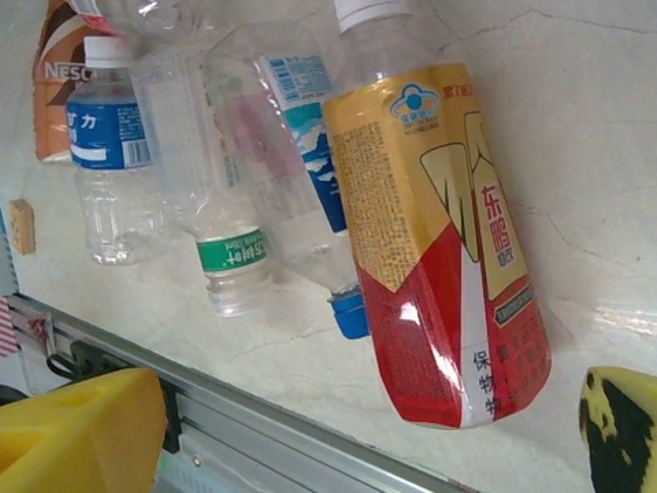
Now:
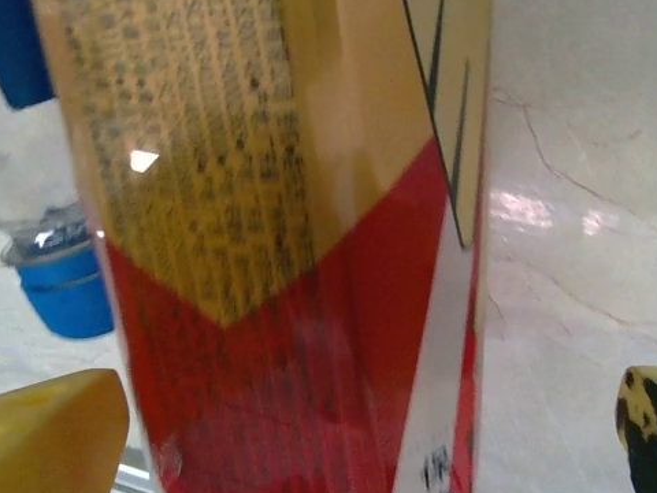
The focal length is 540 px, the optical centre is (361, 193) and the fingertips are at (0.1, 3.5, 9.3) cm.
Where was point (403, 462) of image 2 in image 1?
[463, 350]
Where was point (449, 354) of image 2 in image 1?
[475, 303]
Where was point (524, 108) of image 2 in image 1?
[547, 215]
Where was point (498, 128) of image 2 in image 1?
[536, 226]
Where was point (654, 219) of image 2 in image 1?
[632, 265]
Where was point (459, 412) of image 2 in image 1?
[489, 338]
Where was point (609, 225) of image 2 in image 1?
[609, 271]
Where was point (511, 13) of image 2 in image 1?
[529, 172]
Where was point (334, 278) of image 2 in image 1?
[419, 268]
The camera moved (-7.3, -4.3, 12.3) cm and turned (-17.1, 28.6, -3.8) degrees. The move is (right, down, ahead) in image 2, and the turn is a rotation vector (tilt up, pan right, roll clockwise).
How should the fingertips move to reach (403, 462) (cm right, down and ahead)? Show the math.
Match in image 1: (463, 350)
Lens distortion: small
Without the rotation = (463, 350) rotated by (17.1, -28.6, 3.8) degrees = (181, 181)
Disparity in y = 181 - 462 = -281 px
Pixels from centre = 181 - 193 = -12 px
Depth = (focal length * move down - pixels from centre * move ahead) / disparity = (540 * (-4.3) - (-12) * 12.3) / (-281) = (-2322 - (-147.6)) / (-281) = -2174.4 / (-281) = 7.7 cm
Right of the camera = (x - centre x) * depth / focal length = (403 - 361) * 7.7 / 540 = 0.6 cm
Down from the camera = (y - centre y) * depth / focal length = (462 - 193) * 7.7 / 540 = 3.8 cm
Offset = (right, down, depth) - fingertips = (0.6, 3.8, 7.7) - (0.1, 3.5, 9.3) = (0.5, 0.3, -1.6) cm
Between the fingers? yes
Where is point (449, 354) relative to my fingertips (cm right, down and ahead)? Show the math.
Match in image 1: (475, 303)
Lens distortion: small
Without the rotation = (475, 303) rotated by (17.1, -28.6, 3.8) degrees = (195, 136)
Disparity in x = 195 - 449 = -254 px
Pixels from centre = 195 - 361 = -166 px
Depth = (focal length * move right - pixels from centre * move ahead) / disparity = (540 * (-7.3) - (-166) * 12.3) / (-254) = (-3942 - (-2041.8)) / (-254) = -1900.2 / (-254) = 7.5 cm
Right of the camera = (x - centre x) * depth / focal length = (449 - 361) * 7.5 / 540 = 1.2 cm
Down from the camera = (y - centre y) * depth / focal length = (354 - 193) * 7.5 / 540 = 2.2 cm
Offset = (right, down, depth) - fingertips = (1.2, 2.2, 7.5) - (0.1, 3.5, 9.3) = (1.1, -1.3, -1.8) cm
Between the fingers? no
